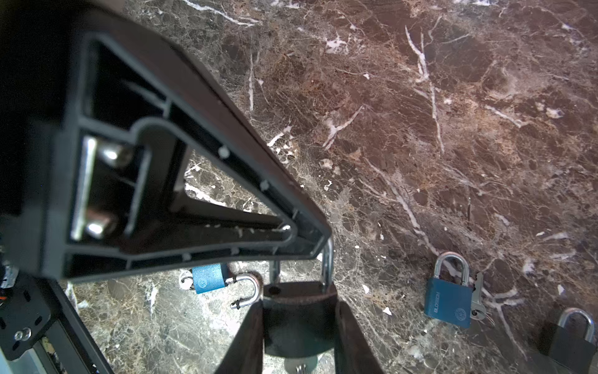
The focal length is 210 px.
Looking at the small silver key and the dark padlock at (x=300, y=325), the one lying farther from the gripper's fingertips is the small silver key.
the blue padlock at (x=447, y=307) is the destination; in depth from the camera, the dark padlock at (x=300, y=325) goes farther
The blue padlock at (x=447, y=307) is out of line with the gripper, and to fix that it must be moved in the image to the left.
